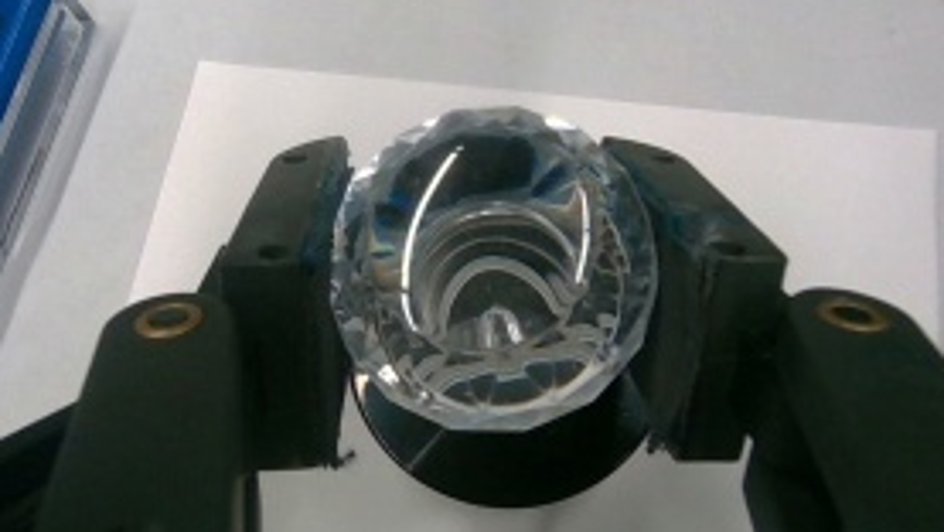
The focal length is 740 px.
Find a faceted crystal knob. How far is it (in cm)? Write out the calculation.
Location: (492, 264)
Edge pixels: (494, 110), (494, 427)
Size in pixels = 427 - 110 = 317 px
True size ≈ 4.2 cm
Distance from the camera = focal length × true size / size in pixels = 740 × 4.2 / 317 = 9.8 cm
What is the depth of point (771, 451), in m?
0.08
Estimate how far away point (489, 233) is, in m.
0.10
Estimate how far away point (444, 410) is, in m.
0.09
